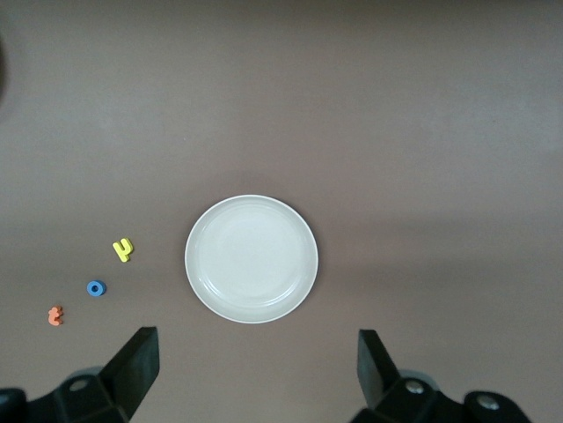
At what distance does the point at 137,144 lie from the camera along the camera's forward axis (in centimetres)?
50.8

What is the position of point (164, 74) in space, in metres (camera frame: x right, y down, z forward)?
(-0.173, -0.201, 0.492)

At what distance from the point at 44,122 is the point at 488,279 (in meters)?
0.726

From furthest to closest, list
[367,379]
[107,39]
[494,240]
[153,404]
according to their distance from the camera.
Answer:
[153,404], [494,240], [107,39], [367,379]

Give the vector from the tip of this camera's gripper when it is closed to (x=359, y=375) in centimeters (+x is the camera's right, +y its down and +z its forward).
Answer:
(4.3, 0.9, -2.1)

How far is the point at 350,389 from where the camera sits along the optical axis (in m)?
0.567

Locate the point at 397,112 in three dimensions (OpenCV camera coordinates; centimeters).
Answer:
(16.7, -14.8, 49.9)

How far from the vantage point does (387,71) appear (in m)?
0.491

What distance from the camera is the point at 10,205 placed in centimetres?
52.3

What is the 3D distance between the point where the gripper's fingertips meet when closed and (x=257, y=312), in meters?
0.383

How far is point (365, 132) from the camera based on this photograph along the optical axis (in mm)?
504

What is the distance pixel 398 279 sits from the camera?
21.16 inches

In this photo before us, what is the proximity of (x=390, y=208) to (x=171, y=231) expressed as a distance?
1.114 ft

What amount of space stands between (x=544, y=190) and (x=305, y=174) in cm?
36.8

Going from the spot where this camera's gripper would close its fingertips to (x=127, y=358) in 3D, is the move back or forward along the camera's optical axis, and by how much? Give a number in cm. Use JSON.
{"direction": "back", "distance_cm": 4.5}

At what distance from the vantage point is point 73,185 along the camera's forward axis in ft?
1.698

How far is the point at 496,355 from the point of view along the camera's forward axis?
556mm

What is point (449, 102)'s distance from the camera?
0.497 meters

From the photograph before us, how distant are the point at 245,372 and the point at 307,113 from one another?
0.427 m

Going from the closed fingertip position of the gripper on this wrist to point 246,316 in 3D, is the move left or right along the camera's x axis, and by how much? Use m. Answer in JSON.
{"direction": "left", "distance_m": 0.047}

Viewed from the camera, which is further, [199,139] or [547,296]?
[547,296]

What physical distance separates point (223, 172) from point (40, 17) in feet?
1.107

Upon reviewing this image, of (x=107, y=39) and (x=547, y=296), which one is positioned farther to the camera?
(x=547, y=296)

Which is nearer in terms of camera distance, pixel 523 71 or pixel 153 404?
pixel 523 71

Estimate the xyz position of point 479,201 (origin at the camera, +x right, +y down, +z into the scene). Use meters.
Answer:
(0.301, -0.018, 0.518)

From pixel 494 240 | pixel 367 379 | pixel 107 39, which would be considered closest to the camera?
pixel 367 379

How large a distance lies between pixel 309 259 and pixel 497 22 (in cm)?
43.4
